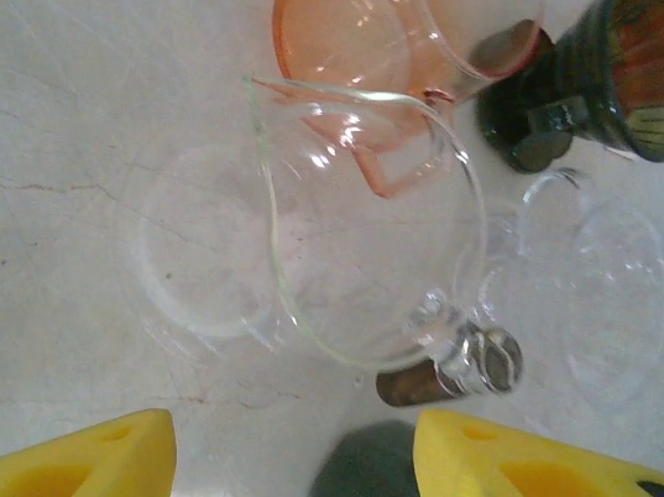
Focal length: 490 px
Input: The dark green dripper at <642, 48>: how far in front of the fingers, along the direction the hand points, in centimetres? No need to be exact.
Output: 24 centimetres
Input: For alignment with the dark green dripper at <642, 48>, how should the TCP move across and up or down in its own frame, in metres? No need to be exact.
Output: 0.21 metres right / 0.06 metres up
